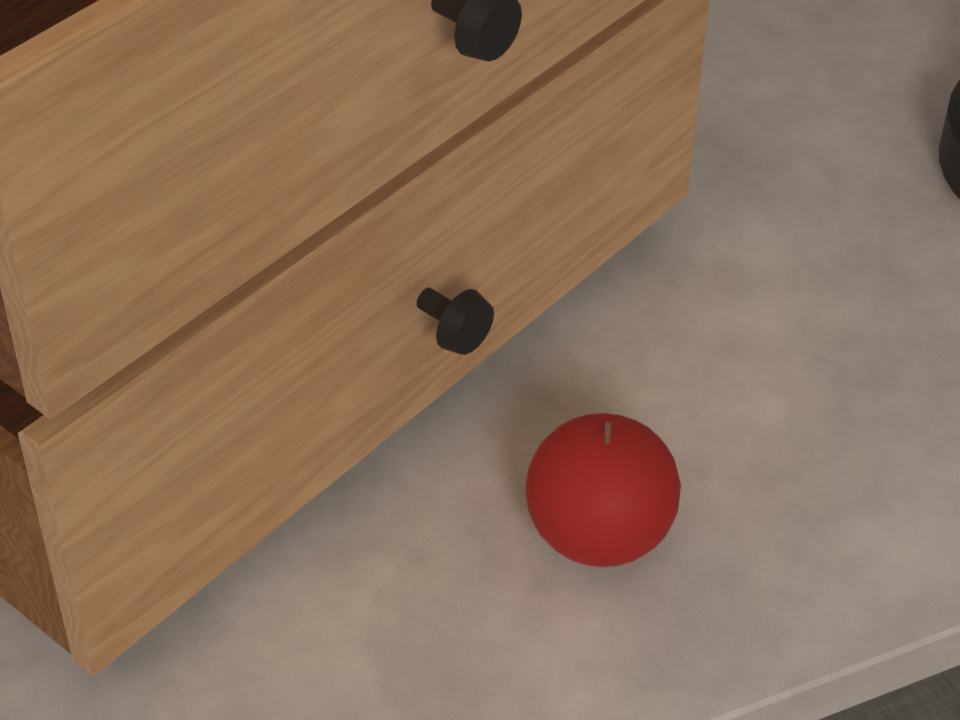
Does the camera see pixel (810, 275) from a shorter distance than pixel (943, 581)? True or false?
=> false
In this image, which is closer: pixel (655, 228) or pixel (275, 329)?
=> pixel (275, 329)
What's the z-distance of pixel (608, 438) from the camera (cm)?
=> 77.4 cm
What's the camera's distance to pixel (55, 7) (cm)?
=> 79.0 cm
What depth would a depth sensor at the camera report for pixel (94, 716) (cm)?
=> 75.3 cm
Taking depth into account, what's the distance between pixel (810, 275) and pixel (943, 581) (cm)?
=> 19.1 cm
